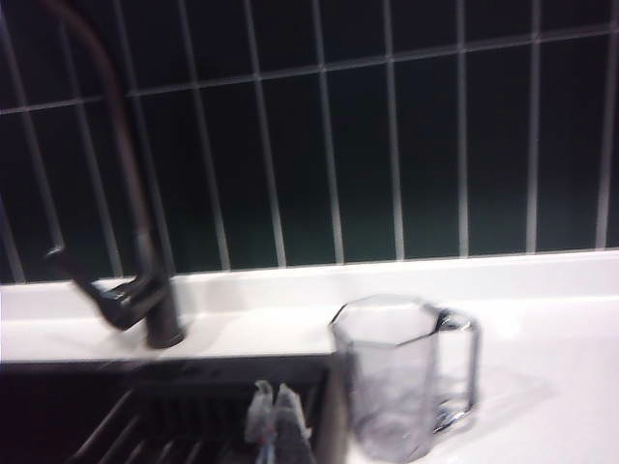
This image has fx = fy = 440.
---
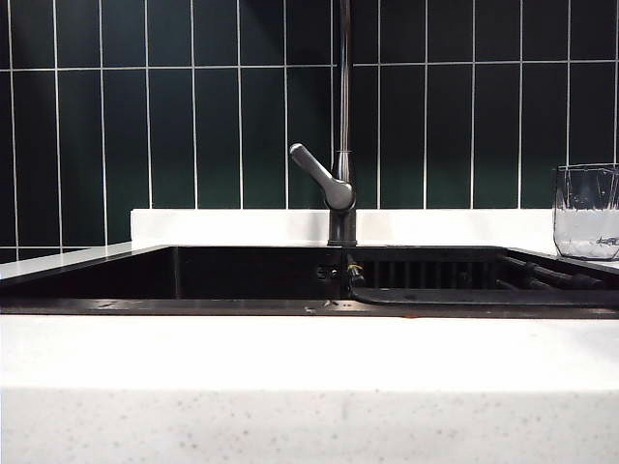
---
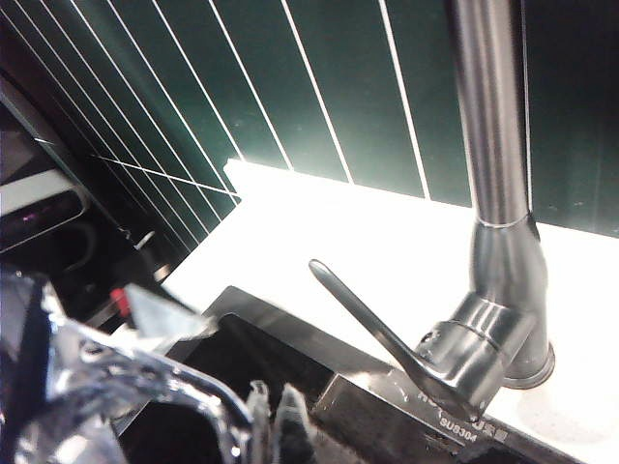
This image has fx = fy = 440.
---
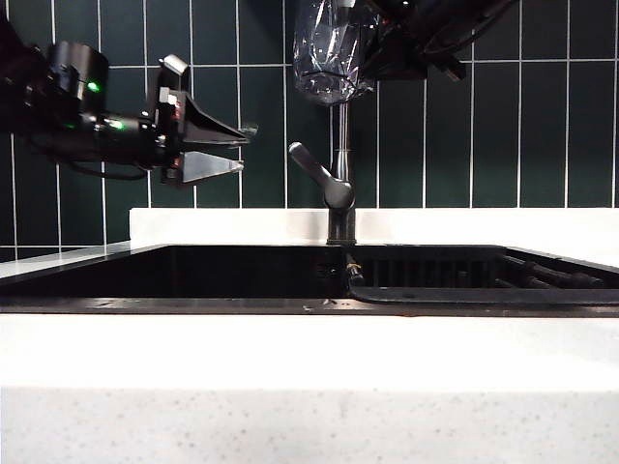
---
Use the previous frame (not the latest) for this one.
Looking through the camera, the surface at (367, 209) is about 40 cm away.
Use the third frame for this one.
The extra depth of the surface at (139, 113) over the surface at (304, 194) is 14 cm.
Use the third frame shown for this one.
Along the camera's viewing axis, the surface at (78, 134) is 85 cm out.
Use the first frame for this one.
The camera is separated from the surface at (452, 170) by 52 cm.
